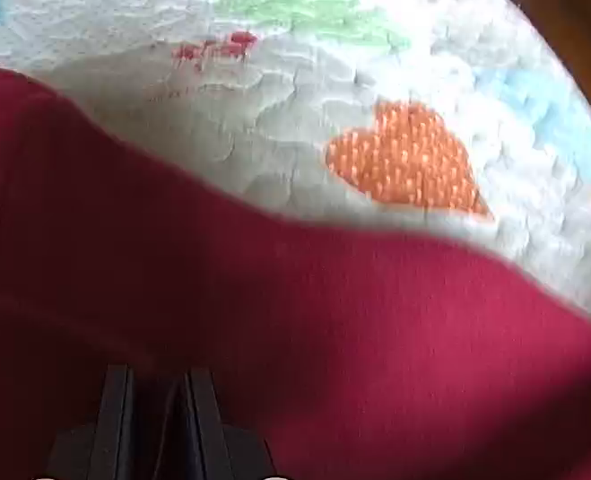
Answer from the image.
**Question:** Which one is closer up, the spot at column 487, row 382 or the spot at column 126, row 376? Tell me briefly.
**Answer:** The spot at column 126, row 376.

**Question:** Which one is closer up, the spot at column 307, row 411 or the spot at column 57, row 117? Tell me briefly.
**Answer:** The spot at column 307, row 411.

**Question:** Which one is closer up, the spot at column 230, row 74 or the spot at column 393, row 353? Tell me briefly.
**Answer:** The spot at column 393, row 353.

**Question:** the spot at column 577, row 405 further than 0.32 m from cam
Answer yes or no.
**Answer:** No

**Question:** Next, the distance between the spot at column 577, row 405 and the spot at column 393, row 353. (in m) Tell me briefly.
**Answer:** They're about 0.059 m apart.

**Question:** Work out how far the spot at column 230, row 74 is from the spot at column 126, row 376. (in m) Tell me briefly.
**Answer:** Looks like 0.135 m.

